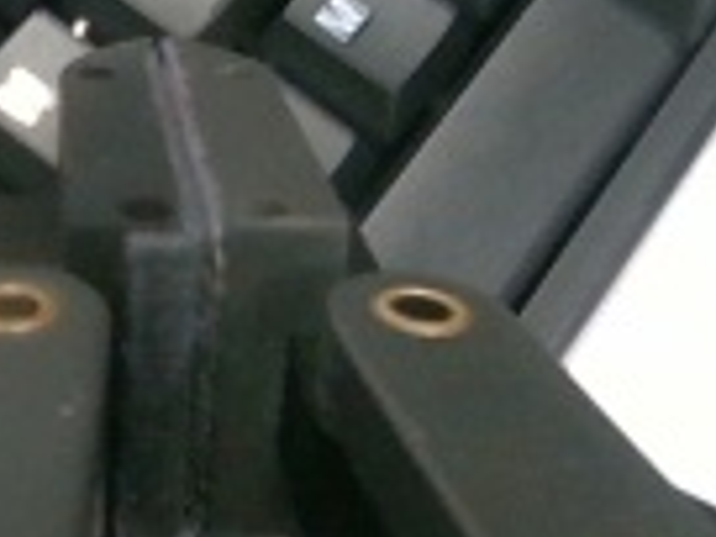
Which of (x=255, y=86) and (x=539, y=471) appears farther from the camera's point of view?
(x=255, y=86)

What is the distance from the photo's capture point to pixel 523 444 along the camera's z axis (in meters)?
0.069

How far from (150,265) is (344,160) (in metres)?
0.040

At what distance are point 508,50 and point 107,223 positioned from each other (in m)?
0.059

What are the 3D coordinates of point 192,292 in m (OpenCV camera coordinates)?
(-0.012, 0.002, 0.079)

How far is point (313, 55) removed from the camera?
4.65 inches

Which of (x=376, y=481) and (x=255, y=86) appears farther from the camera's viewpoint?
(x=255, y=86)

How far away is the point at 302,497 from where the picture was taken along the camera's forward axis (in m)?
0.083

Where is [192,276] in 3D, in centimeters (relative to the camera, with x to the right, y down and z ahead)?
(-1.2, 0.1, 7.9)

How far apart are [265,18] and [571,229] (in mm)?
38

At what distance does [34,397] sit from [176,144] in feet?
0.089

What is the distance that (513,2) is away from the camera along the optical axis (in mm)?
131

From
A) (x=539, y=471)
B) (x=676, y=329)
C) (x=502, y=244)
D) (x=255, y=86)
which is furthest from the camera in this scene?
(x=676, y=329)

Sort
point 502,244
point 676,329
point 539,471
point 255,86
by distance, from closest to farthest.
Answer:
point 539,471 < point 255,86 < point 502,244 < point 676,329

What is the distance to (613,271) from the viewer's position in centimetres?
12.6

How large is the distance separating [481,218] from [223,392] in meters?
0.043

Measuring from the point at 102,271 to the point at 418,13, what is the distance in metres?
0.056

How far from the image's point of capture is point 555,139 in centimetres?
12.3

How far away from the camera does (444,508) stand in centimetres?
6.4

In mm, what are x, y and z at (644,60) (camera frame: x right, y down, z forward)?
(28, -22, 129)

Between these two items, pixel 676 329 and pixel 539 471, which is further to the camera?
pixel 676 329

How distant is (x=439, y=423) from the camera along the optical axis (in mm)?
70

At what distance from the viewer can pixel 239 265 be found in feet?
0.262
